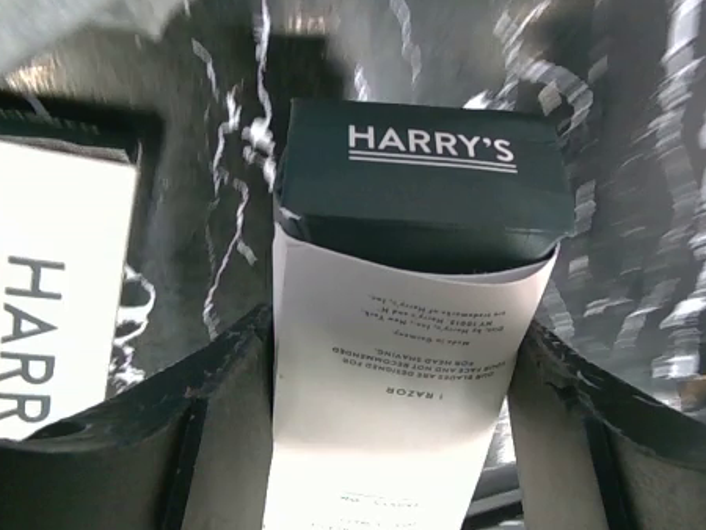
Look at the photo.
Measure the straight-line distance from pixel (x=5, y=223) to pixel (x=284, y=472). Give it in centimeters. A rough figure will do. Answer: roughly 12 cm
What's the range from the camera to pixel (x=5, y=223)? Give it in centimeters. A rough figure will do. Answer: roughly 19 cm
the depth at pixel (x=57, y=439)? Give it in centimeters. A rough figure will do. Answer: roughly 7 cm
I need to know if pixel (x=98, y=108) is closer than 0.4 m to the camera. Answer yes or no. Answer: yes
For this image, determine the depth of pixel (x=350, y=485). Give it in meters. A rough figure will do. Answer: roughly 0.14 m
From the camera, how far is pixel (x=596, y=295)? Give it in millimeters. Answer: roughly 298 mm
